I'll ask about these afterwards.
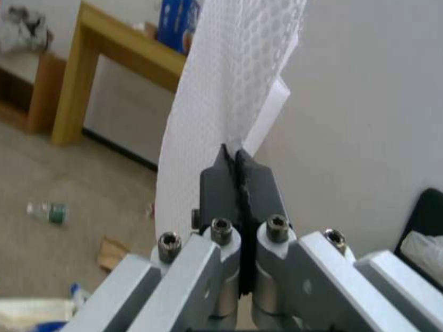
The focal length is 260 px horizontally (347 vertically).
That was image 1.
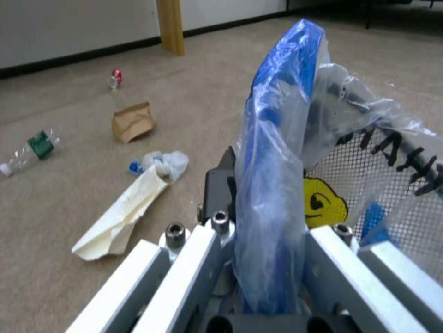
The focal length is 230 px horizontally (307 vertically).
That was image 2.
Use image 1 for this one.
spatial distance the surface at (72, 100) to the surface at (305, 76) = 1.83 meters
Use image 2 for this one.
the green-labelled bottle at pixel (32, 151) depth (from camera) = 0.77 meters
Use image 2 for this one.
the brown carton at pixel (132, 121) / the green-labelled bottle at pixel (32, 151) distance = 0.34 meters
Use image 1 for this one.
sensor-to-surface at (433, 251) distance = 2.13 meters
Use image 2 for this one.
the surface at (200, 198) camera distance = 0.62 meters
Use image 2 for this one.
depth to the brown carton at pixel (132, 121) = 0.84 meters
